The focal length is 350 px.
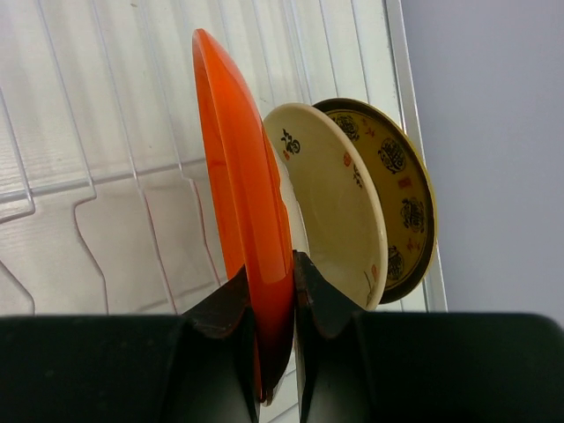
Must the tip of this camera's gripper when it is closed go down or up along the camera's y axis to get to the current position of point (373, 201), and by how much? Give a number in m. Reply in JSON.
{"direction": "up", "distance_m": 0.025}

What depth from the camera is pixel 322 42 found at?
34.3cm

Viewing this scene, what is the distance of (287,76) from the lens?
0.32 meters

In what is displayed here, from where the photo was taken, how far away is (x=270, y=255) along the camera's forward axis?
0.09 metres

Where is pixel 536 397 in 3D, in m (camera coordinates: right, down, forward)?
(0.021, 0.015, 0.028)

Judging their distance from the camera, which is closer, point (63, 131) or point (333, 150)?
point (333, 150)

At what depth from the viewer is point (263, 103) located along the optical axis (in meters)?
0.31

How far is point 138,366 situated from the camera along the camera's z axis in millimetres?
31

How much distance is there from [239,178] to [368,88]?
0.33 meters

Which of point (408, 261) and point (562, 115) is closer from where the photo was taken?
point (408, 261)

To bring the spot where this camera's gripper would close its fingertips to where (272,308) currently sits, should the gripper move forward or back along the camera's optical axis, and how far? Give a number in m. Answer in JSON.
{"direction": "back", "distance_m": 0.054}

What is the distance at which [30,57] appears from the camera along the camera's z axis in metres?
0.22

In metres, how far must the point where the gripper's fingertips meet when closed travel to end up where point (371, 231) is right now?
0.07

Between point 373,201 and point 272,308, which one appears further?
point 373,201

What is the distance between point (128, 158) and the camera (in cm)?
24.9

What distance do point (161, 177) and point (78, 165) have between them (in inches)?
2.18

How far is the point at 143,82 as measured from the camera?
0.25 m

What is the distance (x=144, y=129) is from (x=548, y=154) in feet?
1.25

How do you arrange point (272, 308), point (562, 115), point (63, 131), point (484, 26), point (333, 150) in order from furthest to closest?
1. point (484, 26)
2. point (562, 115)
3. point (63, 131)
4. point (333, 150)
5. point (272, 308)

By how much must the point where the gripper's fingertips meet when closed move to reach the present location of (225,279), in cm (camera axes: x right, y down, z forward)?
(-4.5, 3.7, 14.1)

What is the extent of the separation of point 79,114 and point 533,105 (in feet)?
1.34

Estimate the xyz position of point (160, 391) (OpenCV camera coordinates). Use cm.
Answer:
(-1.1, 1.7, 3.3)

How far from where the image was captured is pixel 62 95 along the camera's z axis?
227 mm

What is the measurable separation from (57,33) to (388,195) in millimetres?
243

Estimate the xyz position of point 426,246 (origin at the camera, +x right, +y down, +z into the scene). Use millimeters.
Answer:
(90, 22, 211)

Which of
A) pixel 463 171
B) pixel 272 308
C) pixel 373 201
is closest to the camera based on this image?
pixel 272 308

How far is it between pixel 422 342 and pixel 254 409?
6.8cm
